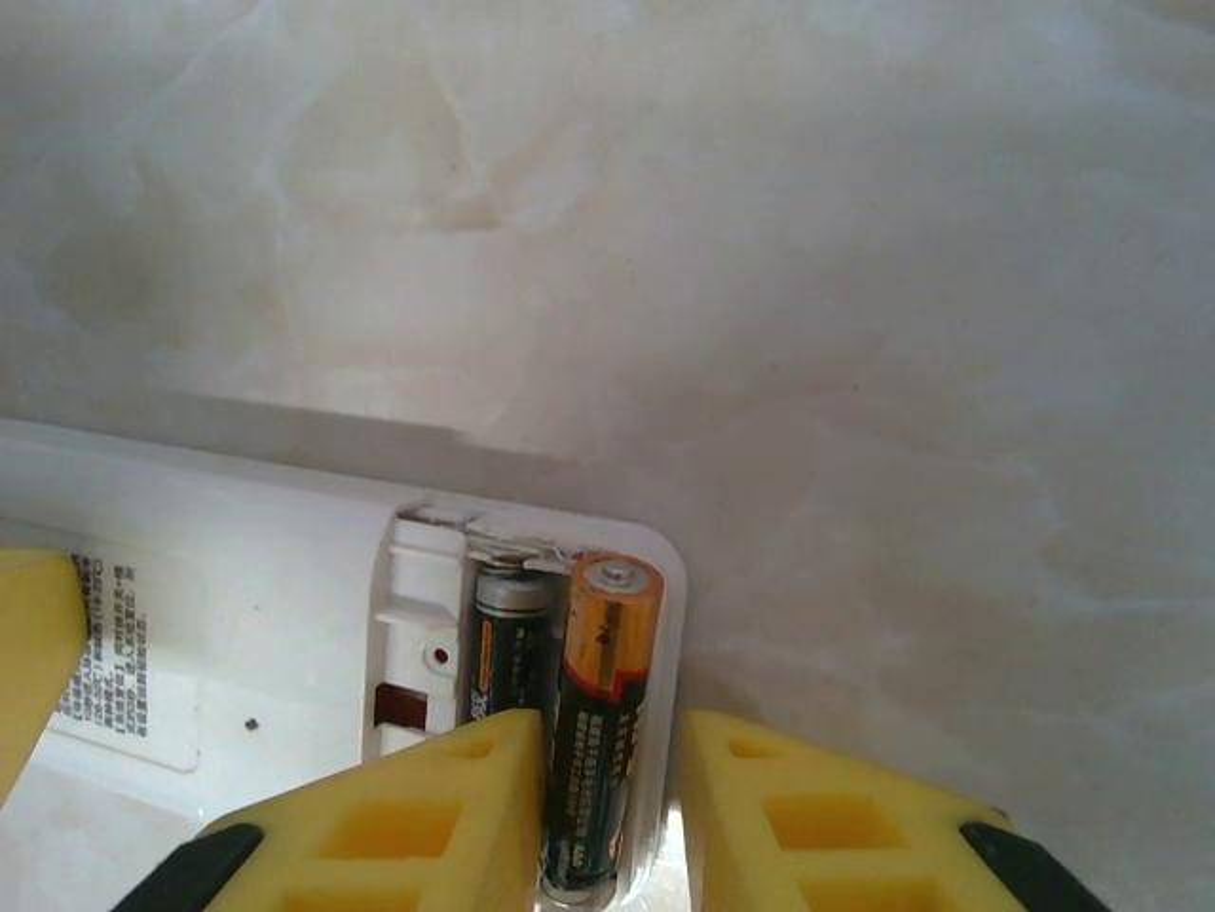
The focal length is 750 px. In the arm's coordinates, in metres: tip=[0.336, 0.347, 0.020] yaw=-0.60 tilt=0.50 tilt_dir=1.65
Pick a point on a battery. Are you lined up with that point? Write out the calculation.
Battery: at (604, 703)
Spot straight below the gripper: (612, 746)
Error right in the image ≈ 0.002 m
Error up in the image ≈ 0.008 m
Image right, in the arm's axes = (cos(yaw), sin(yaw)) = (cos(-0.60), sin(-0.60)) = (0.825, -0.565)
Image up, in the arm's axes = (-sin(yaw), cos(yaw)) = (0.565, 0.825)
Move = error right · image right + error up · image up = 0.002 · (0.825, -0.565) + 0.008 · (0.565, 0.825) = (0.006, 0.005) m
New position = tip + move = (0.336, 0.347) + (0.006, 0.005) = (0.342, 0.352) m
Distance to move = √(0.006² + 0.005²) = 0.008 m
Lined up (within 0.02 m)? 0.008 < 0.02, so yes
